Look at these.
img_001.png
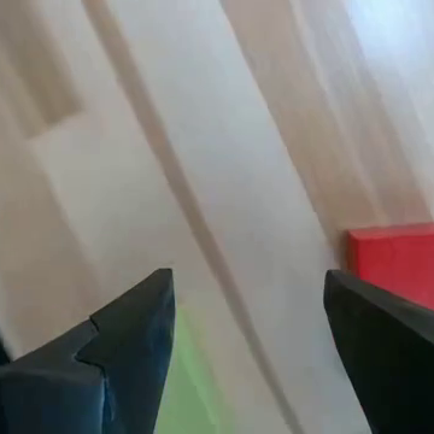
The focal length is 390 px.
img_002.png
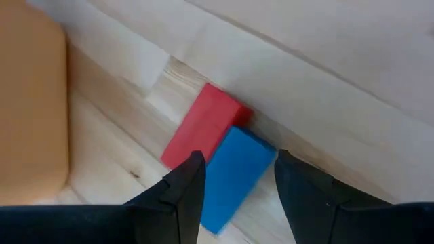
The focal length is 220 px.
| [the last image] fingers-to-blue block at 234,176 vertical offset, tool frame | Down by 0.016 m. |
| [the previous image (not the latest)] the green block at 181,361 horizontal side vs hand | Left. |
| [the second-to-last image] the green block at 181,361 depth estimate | 0.149 m. |
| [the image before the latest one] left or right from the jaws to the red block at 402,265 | Right. |
